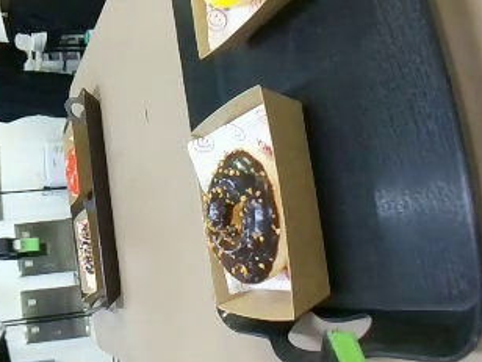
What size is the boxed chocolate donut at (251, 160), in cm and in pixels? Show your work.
Actual span: about 14.6 cm
Edge pixels: (239, 96), (278, 320)
Span in pixels = sqrt((278 - 239)^2 + (320 - 96)^2) = 227 px
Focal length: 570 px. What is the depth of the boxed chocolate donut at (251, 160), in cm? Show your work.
Depth = focal length * actual span / span in pixels = 570 * 14.6 / 227 = 36.7 cm
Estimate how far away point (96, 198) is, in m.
0.94
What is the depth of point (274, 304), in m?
0.34
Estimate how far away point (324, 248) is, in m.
0.34
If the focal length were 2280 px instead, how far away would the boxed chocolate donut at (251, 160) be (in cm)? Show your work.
Depth = focal length * actual span / span in pixels = 2280 * 14.6 / 227 = 146.6 cm
